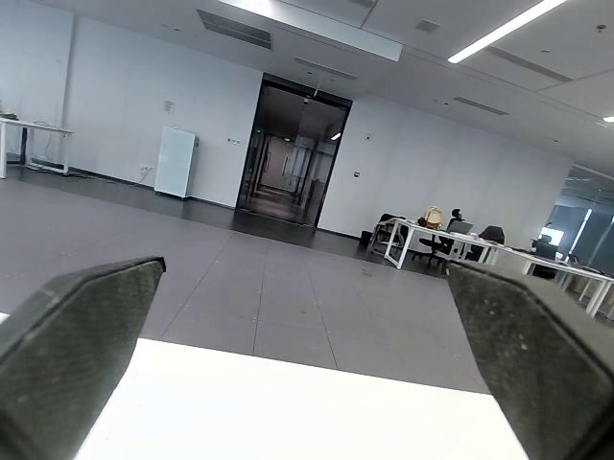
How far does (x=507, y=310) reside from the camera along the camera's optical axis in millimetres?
67

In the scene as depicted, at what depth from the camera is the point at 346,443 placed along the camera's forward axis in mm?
309

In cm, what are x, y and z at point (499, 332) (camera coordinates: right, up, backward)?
(4.6, -2.0, -7.0)

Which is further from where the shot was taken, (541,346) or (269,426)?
(269,426)

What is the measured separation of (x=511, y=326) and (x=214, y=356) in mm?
374

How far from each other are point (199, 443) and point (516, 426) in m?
0.29

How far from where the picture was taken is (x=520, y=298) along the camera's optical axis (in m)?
0.06

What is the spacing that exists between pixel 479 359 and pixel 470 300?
0.02 meters

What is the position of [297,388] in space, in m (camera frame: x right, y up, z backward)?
(-0.009, -0.176, -0.361)

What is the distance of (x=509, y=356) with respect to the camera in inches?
2.59

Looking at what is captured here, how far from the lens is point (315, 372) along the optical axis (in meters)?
0.40

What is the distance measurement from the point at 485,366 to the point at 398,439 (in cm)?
32.4

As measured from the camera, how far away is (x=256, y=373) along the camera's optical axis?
366 millimetres

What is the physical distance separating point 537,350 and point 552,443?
0.056ft

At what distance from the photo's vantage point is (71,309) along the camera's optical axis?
0.188ft

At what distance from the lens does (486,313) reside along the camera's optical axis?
2.92 inches

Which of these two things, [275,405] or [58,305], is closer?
[58,305]

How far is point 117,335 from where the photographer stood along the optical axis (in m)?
0.07

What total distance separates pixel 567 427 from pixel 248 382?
0.35 metres

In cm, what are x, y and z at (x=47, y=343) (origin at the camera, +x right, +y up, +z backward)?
(-4.6, -1.7, -5.1)
